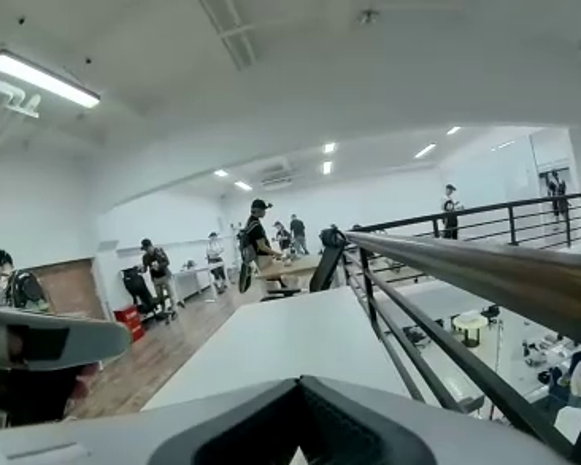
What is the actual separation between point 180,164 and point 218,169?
555 mm

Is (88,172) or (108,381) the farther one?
(88,172)

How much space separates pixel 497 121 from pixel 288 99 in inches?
116.75

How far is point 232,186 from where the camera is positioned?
590.0cm

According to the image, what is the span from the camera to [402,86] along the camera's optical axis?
2727mm

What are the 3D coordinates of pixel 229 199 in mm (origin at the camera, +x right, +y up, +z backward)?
(-1515, 840, -5934)

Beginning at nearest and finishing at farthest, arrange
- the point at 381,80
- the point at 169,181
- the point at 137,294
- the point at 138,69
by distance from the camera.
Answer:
the point at 138,69, the point at 381,80, the point at 169,181, the point at 137,294

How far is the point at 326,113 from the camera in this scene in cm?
290.9

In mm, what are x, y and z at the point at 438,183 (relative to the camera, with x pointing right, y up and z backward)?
(4216, 1508, -6196)

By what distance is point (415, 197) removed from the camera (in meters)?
6.265

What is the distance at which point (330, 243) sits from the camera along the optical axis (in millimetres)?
1935

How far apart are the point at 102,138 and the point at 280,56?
2926 mm

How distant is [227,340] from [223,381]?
0.930ft

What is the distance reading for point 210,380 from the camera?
1.820 feet

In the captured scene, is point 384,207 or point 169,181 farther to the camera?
point 384,207

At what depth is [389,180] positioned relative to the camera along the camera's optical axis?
631.2 centimetres

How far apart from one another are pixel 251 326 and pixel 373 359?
56.2 cm

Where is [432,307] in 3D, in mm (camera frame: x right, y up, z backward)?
(1882, -955, -2764)

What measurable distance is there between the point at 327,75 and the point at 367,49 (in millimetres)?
618

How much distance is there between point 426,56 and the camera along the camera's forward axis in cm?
254.8

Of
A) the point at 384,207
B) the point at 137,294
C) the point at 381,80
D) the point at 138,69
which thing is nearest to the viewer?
the point at 138,69

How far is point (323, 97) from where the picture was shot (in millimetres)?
2871

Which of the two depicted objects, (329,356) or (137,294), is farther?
(137,294)
